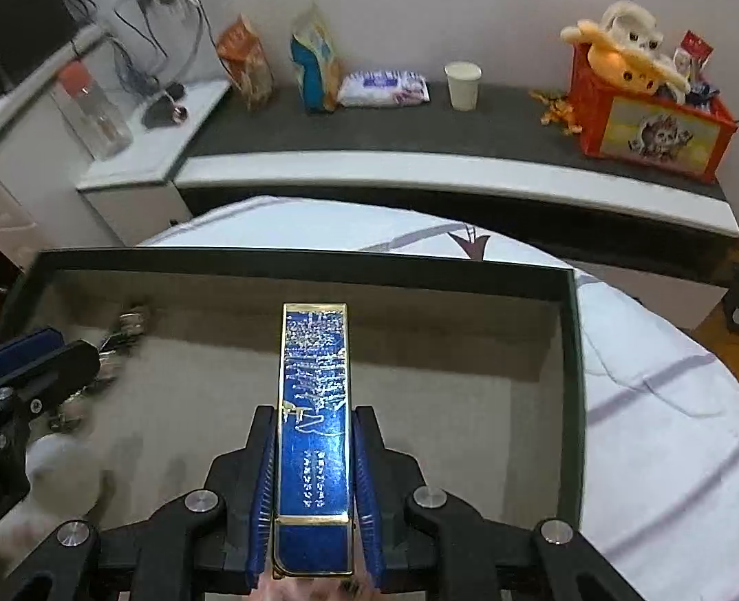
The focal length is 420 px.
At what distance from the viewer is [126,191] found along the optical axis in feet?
2.672

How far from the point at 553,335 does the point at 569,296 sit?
0.91 inches

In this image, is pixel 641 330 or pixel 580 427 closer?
pixel 580 427

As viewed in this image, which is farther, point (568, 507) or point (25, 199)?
point (25, 199)

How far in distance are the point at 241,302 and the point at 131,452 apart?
0.314ft

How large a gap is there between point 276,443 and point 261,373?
10.0 cm

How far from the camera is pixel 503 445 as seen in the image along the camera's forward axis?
0.543ft

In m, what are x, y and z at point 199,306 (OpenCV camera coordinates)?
(-0.085, 0.003, 0.203)

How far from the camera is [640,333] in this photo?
185 mm

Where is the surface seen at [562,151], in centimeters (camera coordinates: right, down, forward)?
(37.6, -28.3, 71.9)

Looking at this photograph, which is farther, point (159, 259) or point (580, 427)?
point (159, 259)

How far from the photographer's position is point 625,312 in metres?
0.194

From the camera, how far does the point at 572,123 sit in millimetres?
746

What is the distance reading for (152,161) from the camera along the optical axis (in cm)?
80.4

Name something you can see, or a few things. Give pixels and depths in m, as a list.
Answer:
- white striped cloth [664, 407]: 0.161 m
- storage box [292, 259]: 0.170 m
- hair clip [124, 335]: 0.207 m
- low shelf [457, 160]: 0.725 m

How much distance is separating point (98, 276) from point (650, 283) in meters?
0.889

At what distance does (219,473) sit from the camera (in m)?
0.083

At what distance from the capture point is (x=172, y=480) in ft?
0.554
